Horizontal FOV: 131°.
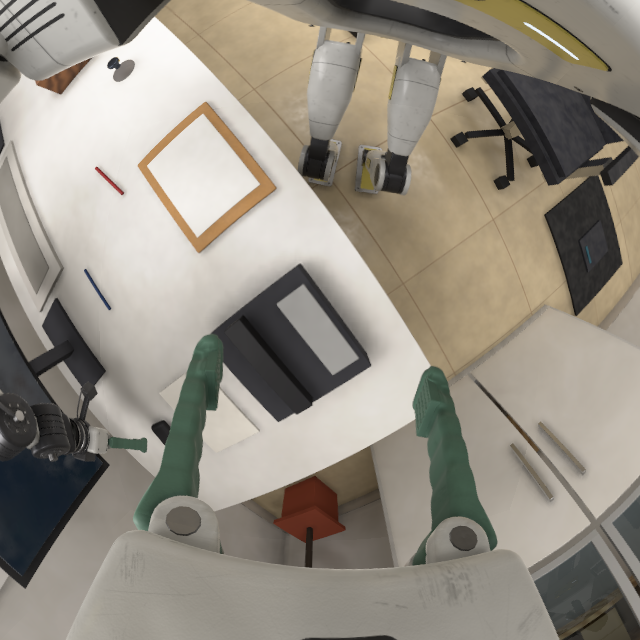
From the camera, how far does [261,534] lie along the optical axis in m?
1.556

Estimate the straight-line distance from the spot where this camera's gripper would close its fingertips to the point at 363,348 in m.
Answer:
0.406

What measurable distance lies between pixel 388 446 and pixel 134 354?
121.6cm

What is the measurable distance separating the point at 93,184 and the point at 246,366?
57.7 cm

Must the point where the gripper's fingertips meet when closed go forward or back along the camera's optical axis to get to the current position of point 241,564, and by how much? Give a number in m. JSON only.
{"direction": "back", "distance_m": 0.134}

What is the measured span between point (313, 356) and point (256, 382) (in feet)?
0.414

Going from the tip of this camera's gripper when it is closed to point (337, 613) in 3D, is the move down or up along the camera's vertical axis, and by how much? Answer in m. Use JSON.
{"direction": "down", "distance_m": 0.019}

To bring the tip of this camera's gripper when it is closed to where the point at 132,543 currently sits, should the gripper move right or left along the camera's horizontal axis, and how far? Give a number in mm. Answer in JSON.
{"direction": "left", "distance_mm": 39}

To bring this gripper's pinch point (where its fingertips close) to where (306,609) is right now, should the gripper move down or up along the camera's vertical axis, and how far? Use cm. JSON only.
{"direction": "down", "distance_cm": 1.7}

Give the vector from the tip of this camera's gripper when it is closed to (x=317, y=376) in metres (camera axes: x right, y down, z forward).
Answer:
(-0.006, 0.073, 0.352)

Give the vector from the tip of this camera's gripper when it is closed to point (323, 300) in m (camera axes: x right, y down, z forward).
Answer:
(0.005, -0.068, 0.310)

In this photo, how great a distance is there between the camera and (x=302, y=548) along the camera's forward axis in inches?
60.51

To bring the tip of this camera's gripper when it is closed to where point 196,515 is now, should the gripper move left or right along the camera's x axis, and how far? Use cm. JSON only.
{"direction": "left", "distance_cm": 3.3}

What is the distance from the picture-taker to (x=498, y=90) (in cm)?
61.0

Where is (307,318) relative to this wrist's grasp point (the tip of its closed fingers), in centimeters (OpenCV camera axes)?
(-2.3, -3.7, 31.4)

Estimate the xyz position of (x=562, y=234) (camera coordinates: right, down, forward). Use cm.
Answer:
(140.7, -49.6, 114.7)

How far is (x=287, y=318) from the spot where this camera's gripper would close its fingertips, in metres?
0.322

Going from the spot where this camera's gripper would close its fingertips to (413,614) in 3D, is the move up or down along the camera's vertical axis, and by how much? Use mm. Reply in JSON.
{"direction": "down", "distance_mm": 21}

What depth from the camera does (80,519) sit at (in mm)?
679

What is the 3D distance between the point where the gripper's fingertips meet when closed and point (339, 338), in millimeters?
326
